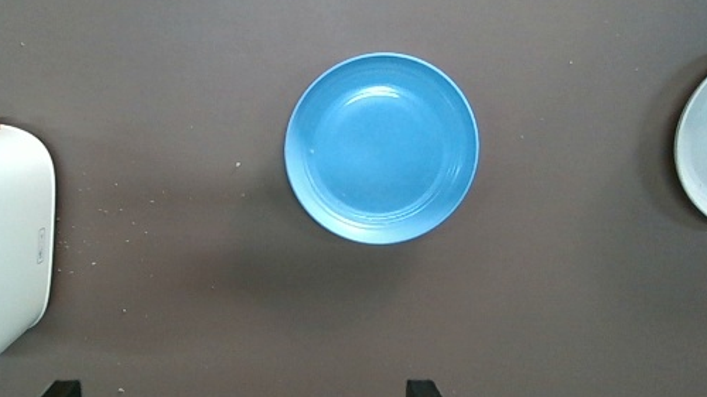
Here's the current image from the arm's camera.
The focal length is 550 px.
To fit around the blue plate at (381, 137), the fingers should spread 19.8cm.
